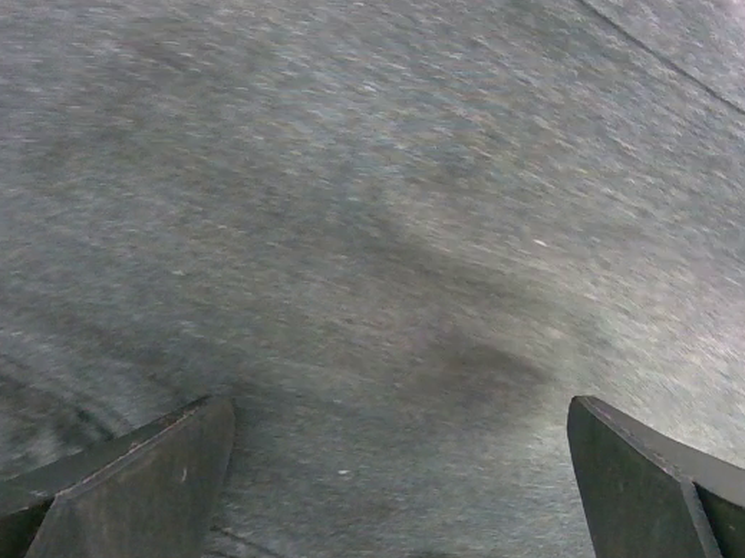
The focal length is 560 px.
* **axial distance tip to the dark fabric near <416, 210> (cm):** 3.5
